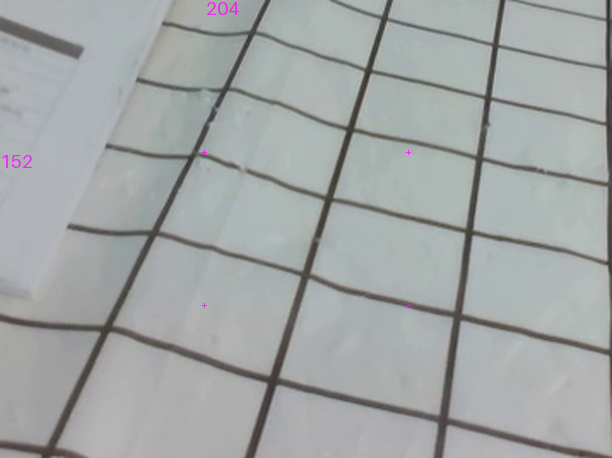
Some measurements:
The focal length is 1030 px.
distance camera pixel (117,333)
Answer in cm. around 29.8 cm
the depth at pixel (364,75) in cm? around 40.2 cm
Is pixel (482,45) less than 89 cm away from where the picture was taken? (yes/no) yes
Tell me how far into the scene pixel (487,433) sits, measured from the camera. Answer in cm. around 29.1 cm
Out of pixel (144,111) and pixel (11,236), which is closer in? pixel (11,236)
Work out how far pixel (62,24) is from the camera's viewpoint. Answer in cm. around 38.6 cm
